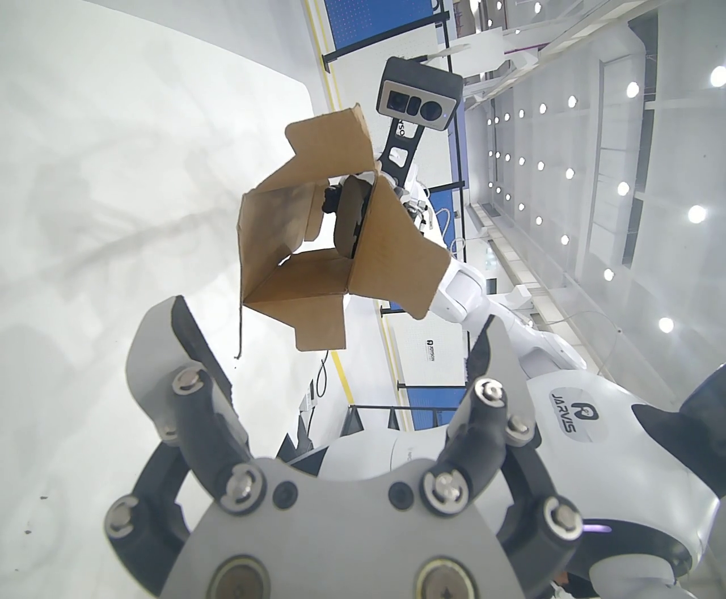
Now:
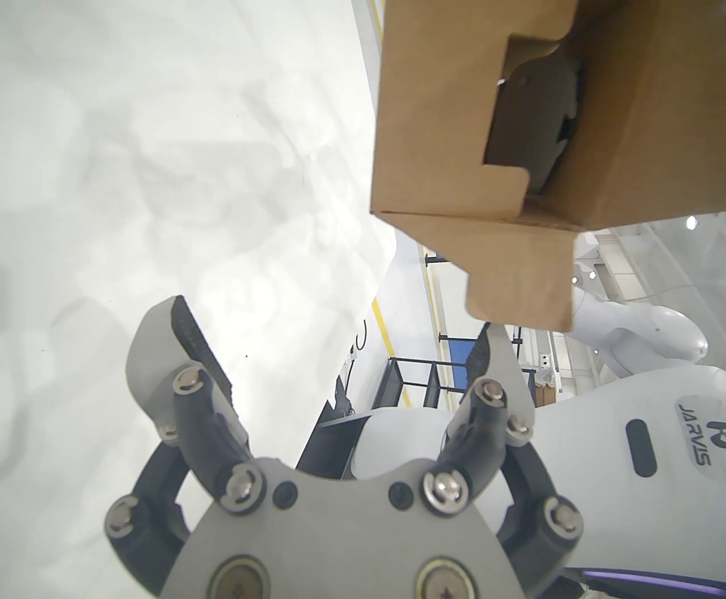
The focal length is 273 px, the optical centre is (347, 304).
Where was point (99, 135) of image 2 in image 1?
[160, 211]
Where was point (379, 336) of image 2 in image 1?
[338, 384]
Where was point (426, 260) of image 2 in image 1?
[381, 311]
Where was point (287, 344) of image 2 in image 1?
[264, 363]
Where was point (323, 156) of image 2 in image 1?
hidden
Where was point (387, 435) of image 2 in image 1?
[346, 455]
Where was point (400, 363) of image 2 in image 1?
[360, 410]
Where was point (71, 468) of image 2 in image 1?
[121, 426]
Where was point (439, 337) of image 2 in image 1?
[397, 385]
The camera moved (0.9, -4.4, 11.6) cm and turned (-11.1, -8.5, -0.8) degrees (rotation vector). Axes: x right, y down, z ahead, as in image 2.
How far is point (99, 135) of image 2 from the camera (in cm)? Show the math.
In image 1: (160, 211)
Lens distortion: too large to triangulate
Depth by eye ≈ 16.4 cm
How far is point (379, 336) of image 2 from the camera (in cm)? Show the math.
In image 1: (338, 384)
Lens distortion: small
With the camera's turn undone = (338, 384) rotated by (11.1, 8.5, 0.8) degrees = (378, 329)
Parallax in y = 329 - 336 = -7 px, too small to triangulate
Depth by eye ≈ 218.8 cm
